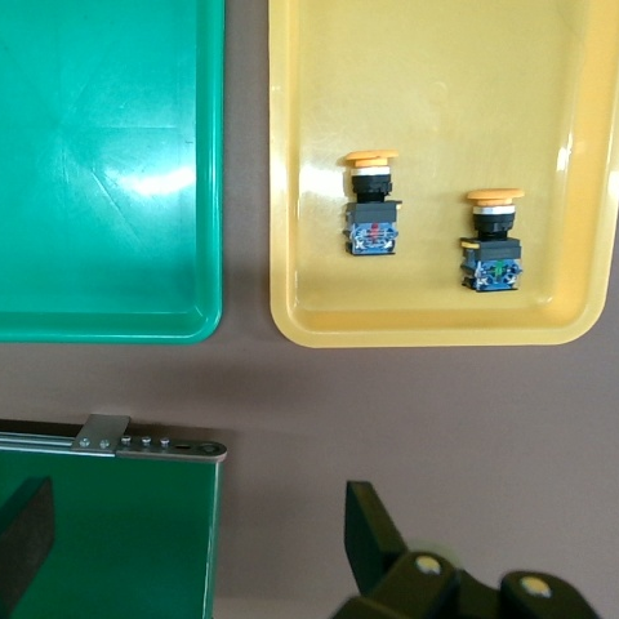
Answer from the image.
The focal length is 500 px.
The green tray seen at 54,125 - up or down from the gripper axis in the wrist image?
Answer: Up.
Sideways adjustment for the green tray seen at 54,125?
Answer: 12.9 centimetres to the left.
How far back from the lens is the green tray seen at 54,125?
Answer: 38.8 centimetres.
